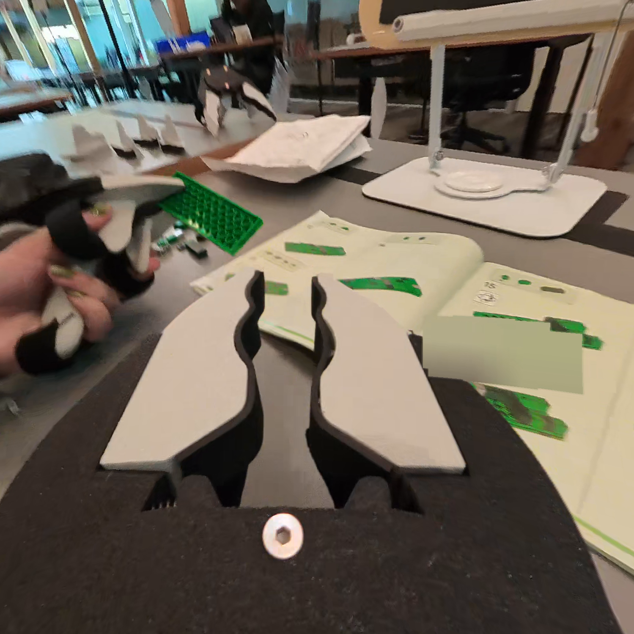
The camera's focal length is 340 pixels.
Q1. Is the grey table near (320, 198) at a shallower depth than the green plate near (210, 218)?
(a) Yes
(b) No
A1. b

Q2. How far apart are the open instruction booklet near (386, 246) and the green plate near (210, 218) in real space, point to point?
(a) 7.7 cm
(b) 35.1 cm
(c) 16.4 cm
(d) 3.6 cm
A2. c

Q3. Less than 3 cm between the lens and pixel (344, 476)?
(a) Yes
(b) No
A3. b

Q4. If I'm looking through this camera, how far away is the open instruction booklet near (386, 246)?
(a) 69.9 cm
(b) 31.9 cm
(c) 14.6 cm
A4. b

